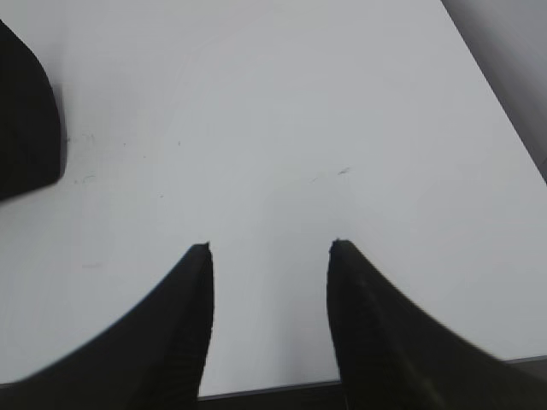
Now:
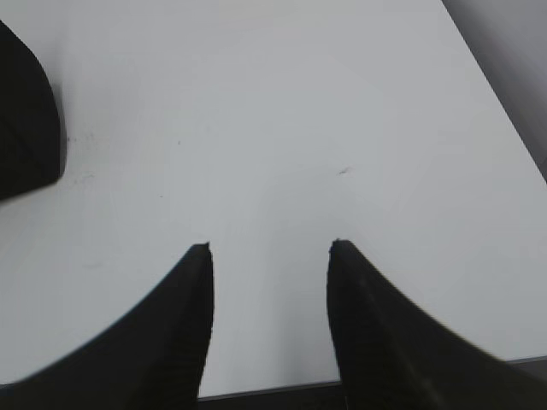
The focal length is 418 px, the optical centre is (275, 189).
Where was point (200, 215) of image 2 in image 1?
[200, 216]
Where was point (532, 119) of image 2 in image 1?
[531, 119]
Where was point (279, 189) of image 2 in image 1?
[279, 189]
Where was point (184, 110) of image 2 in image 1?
[184, 111]
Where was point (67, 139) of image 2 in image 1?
[68, 140]
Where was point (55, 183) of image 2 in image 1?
[55, 183]
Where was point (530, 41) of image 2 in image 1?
[529, 41]
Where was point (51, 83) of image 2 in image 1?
[52, 83]
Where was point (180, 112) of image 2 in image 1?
[180, 112]
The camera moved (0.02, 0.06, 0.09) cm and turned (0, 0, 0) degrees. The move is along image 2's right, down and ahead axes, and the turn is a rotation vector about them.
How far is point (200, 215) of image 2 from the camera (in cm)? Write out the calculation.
Match in image 1: (200, 216)
Lens distortion: small
Corrected for the turn = (200, 216) rotated by (0, 0, 0) degrees = (200, 216)
Shift in y = 216 − 215 = 1 px, too small to triangulate
Depth ≈ 36.4 cm
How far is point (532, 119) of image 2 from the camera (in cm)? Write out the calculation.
Match in image 1: (531, 119)
Lens distortion: small
Corrected for the turn = (531, 119) rotated by (0, 0, 0) degrees = (531, 119)
Shift in x = 531 − 532 = -1 px, too small to triangulate
Depth ≈ 42.9 cm
